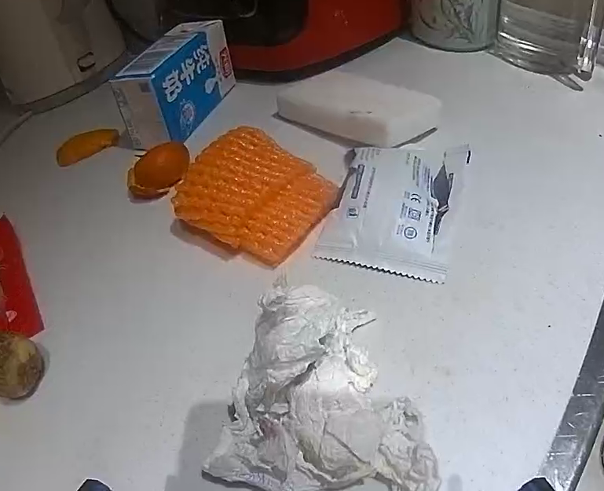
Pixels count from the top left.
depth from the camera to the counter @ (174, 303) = 23.7 cm.
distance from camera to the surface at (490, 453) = 16.4 cm.
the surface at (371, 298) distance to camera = 22.5 cm.
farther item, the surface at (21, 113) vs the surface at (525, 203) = The surface at (21, 113).
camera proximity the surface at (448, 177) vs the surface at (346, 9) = The surface at (448, 177).
